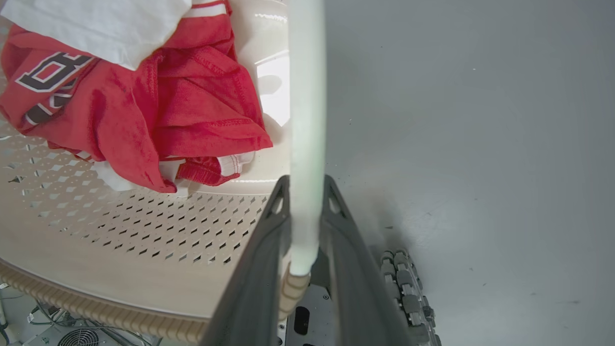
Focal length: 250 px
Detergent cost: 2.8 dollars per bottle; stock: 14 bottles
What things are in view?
Basket, red and white clothes, gripper, grey surface, cables
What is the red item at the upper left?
Clothing
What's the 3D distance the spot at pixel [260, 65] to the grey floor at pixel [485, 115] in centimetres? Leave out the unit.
34.0
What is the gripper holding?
The gripper appears to be holding the rim of a pale basket.
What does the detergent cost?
The detergent costs 2.8 dollars per bottle.
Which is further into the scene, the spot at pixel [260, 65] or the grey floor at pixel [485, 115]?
grey floor at pixel [485, 115]
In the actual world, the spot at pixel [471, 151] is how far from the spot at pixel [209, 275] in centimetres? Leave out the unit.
40.5
